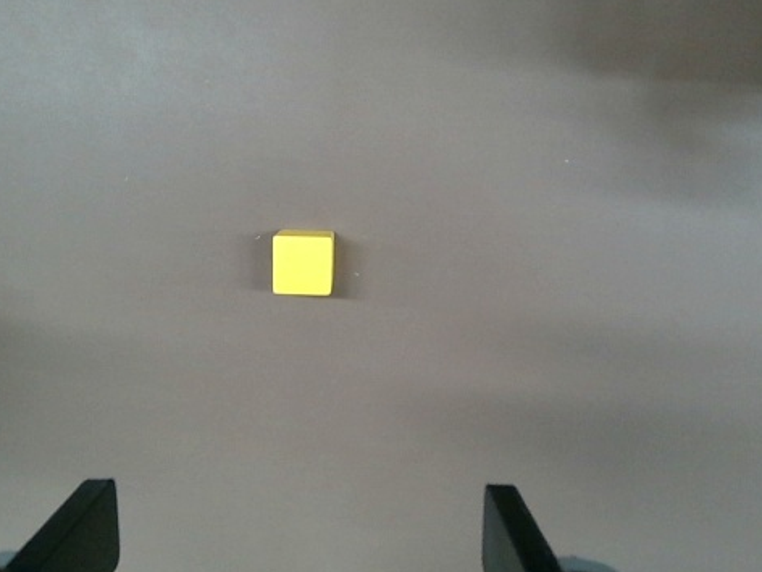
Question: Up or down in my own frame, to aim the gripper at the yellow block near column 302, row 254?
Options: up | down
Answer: up

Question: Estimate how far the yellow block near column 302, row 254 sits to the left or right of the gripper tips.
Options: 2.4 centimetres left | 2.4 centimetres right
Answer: 2.4 centimetres left

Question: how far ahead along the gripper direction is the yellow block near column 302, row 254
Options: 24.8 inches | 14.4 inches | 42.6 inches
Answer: 14.4 inches

